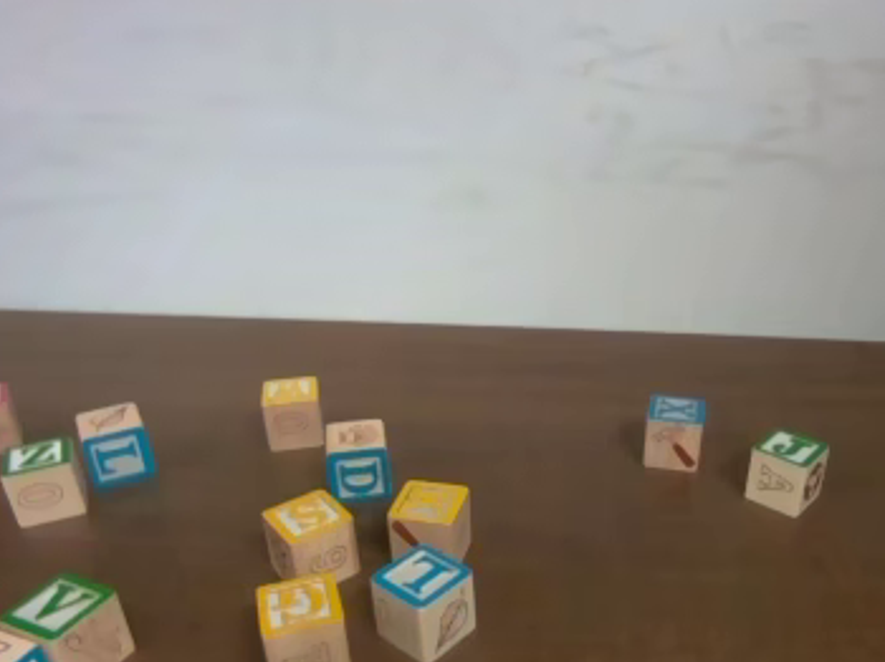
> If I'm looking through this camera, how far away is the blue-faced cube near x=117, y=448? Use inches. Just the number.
16.8
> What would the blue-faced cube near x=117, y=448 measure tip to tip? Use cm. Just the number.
4.2
